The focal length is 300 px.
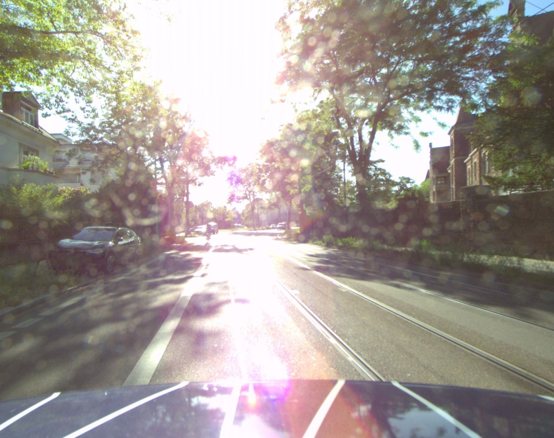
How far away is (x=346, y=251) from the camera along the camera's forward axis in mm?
17630

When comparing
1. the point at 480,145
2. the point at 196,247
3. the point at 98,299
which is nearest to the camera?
the point at 98,299

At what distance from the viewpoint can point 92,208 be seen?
68.3 feet

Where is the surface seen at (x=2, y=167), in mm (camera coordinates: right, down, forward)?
(-16361, -3073, 16095)

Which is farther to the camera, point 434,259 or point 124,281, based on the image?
point 434,259

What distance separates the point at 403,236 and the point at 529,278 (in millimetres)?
10414

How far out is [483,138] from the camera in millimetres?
17141

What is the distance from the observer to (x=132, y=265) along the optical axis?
1217 centimetres

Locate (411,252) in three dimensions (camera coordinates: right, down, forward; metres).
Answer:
(4.88, 1.27, 12.06)

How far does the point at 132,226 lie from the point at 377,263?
2110 cm

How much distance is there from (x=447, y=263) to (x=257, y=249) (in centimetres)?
1099

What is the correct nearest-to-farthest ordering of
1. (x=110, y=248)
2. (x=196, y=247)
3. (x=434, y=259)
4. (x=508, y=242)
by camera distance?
1. (x=110, y=248)
2. (x=434, y=259)
3. (x=508, y=242)
4. (x=196, y=247)

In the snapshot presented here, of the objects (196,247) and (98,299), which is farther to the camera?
(196,247)

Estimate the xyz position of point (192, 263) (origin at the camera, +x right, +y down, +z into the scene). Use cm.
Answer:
(-386, 200, 1309)

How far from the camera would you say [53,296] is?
6.68 metres

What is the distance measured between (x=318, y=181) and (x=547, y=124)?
26.8 meters

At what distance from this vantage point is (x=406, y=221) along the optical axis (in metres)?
18.4

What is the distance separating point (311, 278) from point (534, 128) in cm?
1240

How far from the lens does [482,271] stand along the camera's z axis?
918 cm

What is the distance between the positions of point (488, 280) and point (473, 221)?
5.97 metres

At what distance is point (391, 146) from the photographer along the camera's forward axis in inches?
780

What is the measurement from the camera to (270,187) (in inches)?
1698
